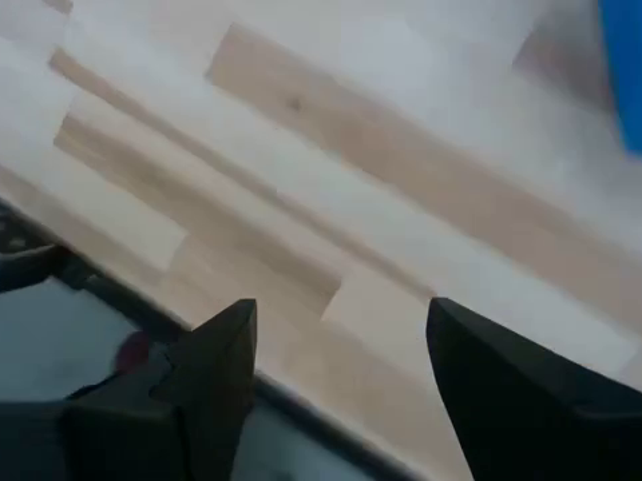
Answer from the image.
Q: What distance is the surface at (x=226, y=417) from the camera at? A rough figure will do. Tell me briefly.
A: About 80 millimetres.
Q: Need depth of the surface at (x=320, y=158) from the camera. A rough figure will do. Tell me briefly.
A: 261 millimetres, roughly.
Q: What's the z-distance of the surface at (x=46, y=155) from the camera? A rough figure will do. Answer in a sentence.
A: I'd say 287 millimetres.
Q: Distance, the surface at (x=245, y=159) to the surface at (x=351, y=211)? A rough figure will do. Tell me briefly.
A: 73 millimetres
